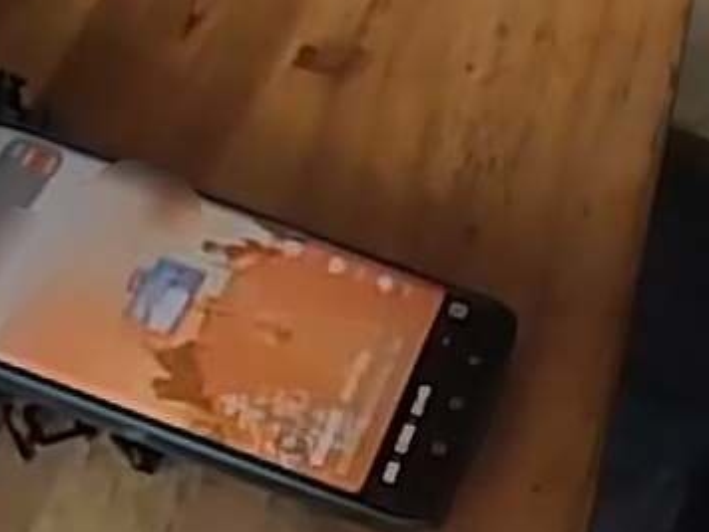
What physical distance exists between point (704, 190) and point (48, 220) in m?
0.39

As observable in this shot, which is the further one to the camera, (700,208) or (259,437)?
(700,208)

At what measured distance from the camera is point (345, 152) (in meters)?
0.47

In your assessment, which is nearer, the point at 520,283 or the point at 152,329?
the point at 152,329

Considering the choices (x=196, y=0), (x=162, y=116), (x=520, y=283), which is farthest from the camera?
(x=196, y=0)

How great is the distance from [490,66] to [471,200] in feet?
0.22

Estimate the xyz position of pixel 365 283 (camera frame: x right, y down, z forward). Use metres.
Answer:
(0.003, 0.005, 0.405)

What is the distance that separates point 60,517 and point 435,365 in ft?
0.35

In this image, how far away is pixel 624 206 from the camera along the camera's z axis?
1.478 feet

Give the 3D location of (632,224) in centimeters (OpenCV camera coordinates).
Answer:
(8.7, -1.3, 44.5)

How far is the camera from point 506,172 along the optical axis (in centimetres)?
46.1

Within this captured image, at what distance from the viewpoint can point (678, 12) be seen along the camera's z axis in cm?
50.9

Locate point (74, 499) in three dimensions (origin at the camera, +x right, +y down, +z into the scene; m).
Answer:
(-0.073, 0.061, 0.383)

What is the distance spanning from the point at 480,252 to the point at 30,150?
13.2 cm

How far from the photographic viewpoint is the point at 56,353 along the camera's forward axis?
37.5 cm

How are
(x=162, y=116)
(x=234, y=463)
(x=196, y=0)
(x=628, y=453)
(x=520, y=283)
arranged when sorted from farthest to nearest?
1. (x=628, y=453)
2. (x=196, y=0)
3. (x=162, y=116)
4. (x=520, y=283)
5. (x=234, y=463)

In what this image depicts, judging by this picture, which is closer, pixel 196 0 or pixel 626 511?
pixel 196 0

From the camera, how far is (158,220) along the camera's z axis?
0.41 meters

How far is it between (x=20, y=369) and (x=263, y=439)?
0.06 meters

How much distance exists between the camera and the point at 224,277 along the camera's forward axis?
0.40m

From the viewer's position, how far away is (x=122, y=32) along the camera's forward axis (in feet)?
1.68

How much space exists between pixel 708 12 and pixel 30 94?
0.32 metres

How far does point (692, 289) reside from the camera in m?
0.67
